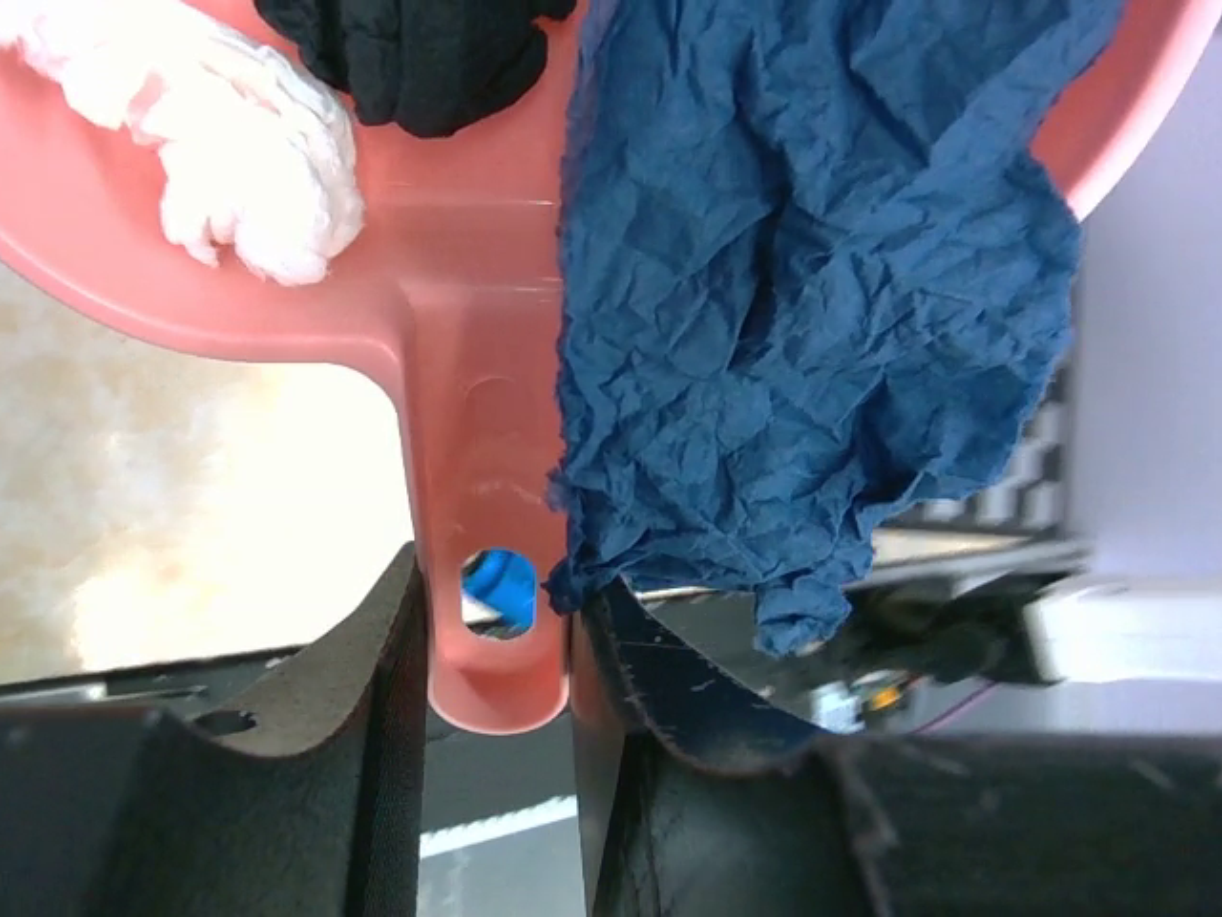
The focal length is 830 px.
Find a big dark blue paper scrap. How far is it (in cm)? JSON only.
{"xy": [789, 287], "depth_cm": 8.6}
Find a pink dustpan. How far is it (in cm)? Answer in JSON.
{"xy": [445, 287], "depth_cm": 11.0}
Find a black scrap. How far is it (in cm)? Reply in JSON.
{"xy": [417, 48], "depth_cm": 9.5}
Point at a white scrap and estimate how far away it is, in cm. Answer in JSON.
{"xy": [235, 134], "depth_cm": 9.9}
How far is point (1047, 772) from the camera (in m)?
0.033
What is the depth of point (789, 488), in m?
0.099
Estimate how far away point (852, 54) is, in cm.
7.8
